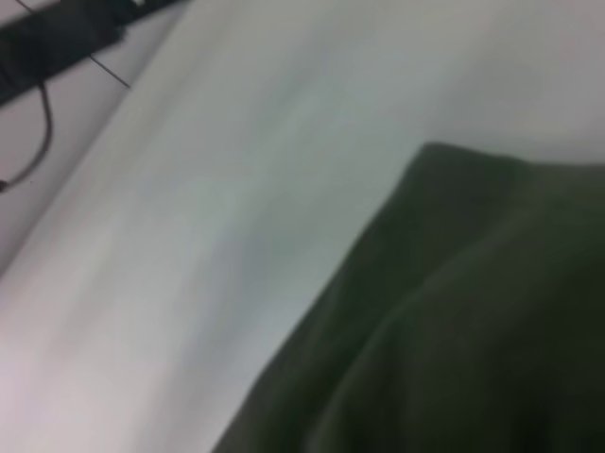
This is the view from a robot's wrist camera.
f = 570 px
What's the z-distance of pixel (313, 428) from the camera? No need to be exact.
10 in
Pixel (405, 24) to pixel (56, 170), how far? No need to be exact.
22 in
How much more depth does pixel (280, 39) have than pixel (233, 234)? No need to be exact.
5 in
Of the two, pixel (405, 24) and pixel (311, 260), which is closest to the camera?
Pixel (311, 260)
